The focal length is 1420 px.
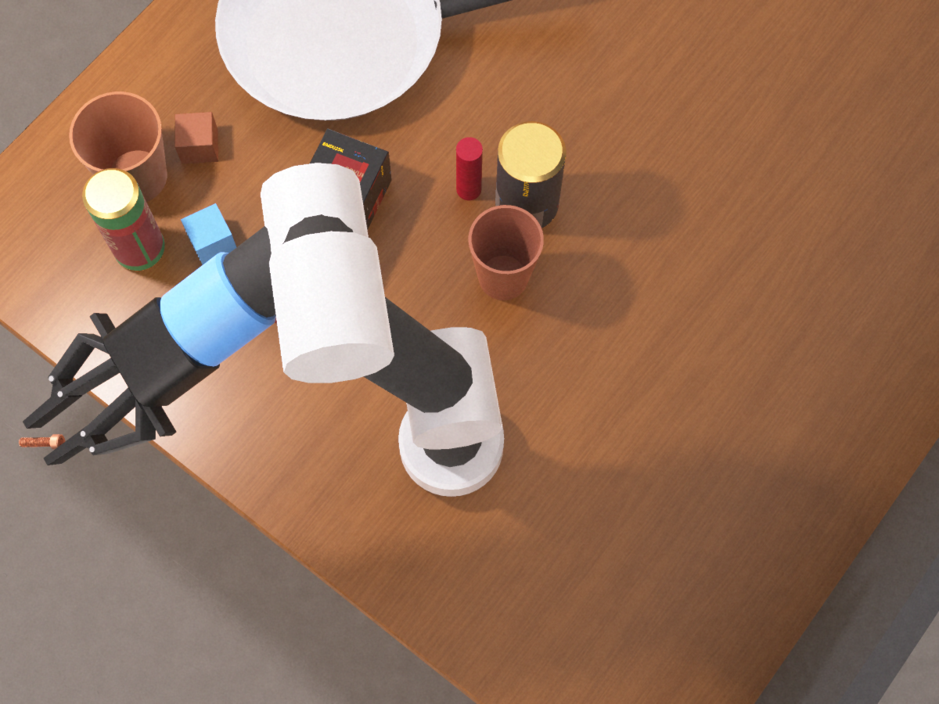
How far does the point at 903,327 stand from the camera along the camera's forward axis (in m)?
1.44

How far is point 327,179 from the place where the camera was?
1073 millimetres

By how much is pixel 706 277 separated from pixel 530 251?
188 mm

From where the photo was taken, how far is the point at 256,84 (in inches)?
59.41

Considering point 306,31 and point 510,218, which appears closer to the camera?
point 510,218

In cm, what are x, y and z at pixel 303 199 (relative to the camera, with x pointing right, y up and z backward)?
(-12.5, 11.4, -106.3)

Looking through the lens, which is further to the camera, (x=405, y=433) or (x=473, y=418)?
(x=405, y=433)

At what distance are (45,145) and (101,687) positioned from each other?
0.80 meters

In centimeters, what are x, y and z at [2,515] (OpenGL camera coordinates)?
(-66.1, -23.2, -200.5)

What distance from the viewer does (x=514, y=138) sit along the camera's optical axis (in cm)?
136.8

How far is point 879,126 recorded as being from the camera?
59.53 inches

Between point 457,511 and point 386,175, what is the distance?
354 millimetres

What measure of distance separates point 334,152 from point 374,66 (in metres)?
0.15

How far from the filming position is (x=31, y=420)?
3.806ft

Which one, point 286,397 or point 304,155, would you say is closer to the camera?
point 286,397

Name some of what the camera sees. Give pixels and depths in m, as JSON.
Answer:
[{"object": "cup", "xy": [505, 249], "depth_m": 1.445}]

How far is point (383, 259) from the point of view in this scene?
1.46m

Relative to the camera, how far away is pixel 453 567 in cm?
135.1
